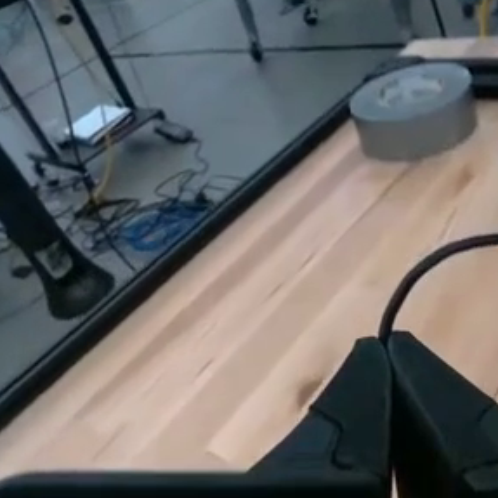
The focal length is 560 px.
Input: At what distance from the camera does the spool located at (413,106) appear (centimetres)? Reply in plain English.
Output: From the lens, the spool located at (413,106) is about 58.8 centimetres away.
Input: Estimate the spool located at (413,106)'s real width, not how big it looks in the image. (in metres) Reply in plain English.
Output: The spool located at (413,106) has a width of 0.125 metres.
